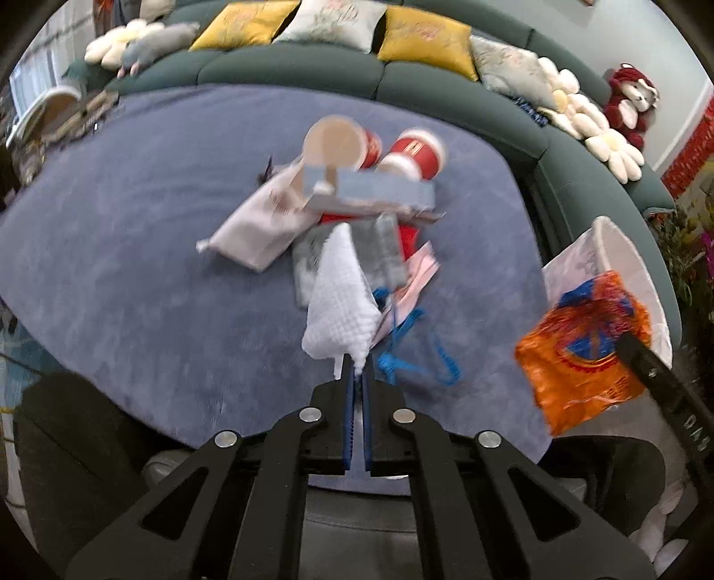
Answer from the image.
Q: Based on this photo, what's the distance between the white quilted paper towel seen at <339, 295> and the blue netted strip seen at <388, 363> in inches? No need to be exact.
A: 4 in
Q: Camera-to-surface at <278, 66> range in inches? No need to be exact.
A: 28 in
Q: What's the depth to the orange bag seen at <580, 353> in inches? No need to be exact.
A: 5 in
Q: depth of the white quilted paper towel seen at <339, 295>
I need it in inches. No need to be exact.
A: 5 in
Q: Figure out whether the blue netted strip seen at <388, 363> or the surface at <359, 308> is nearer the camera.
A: The surface at <359, 308>
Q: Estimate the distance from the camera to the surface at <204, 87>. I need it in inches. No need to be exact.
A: 17 in
